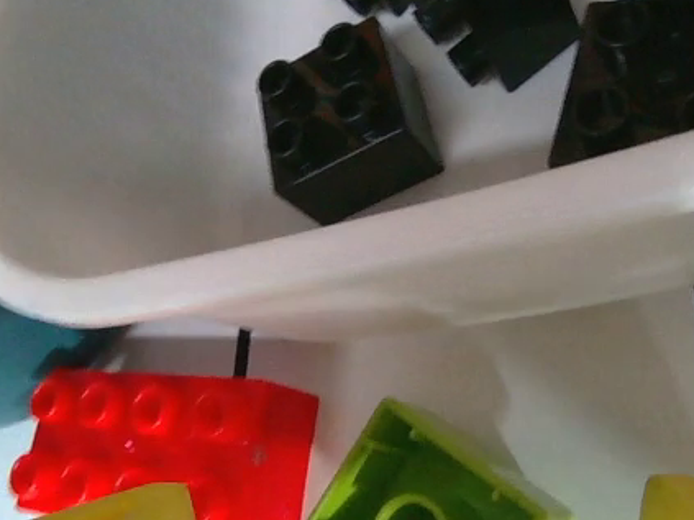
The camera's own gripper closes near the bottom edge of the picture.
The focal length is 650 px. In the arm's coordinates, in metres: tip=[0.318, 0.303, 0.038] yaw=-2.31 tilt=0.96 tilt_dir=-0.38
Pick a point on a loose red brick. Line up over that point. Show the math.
Loose red brick: at (163, 455)
Where the gripper would land: (432, 518)
Offset right in the image ≈ -0.057 m
Offset up in the image ≈ 0.013 m
Image right, in the arm's axes = (cos(yaw), sin(yaw)) = (cos(-2.31), sin(-2.31)) = (-0.674, -0.739)
Image up, in the arm's axes = (-sin(yaw), cos(yaw)) = (0.739, -0.674)
Move = offset right × image right + offset up × image up = -0.057 × (-0.674, -0.739) + 0.013 × (0.739, -0.674) = (0.048, 0.033) m
New position = tip + move = (0.318, 0.303) + (0.048, 0.033) = (0.366, 0.336) m
Length of the move = √(0.048² + 0.033²) = 0.058 m
Lined up before moving (within 0.02 m)? 0.058 ≥ 0.02, so no
